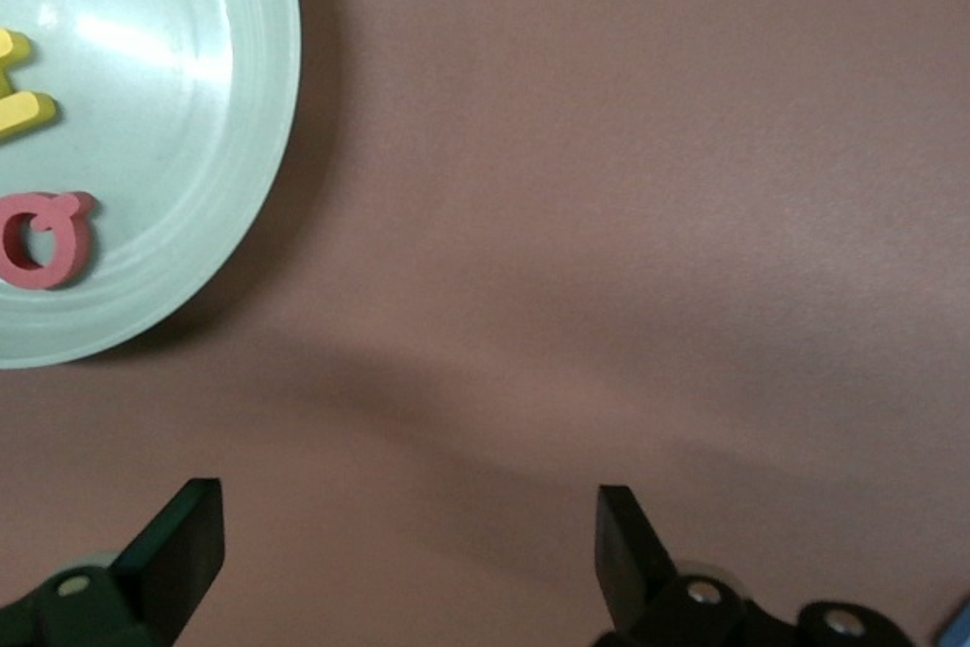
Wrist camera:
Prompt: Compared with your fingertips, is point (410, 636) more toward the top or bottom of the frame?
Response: bottom

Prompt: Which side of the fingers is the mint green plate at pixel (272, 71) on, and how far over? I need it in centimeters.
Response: left: 4.2 centimeters

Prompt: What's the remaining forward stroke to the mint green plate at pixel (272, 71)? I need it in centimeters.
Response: 3.2 centimeters

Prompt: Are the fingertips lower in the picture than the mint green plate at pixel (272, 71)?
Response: yes

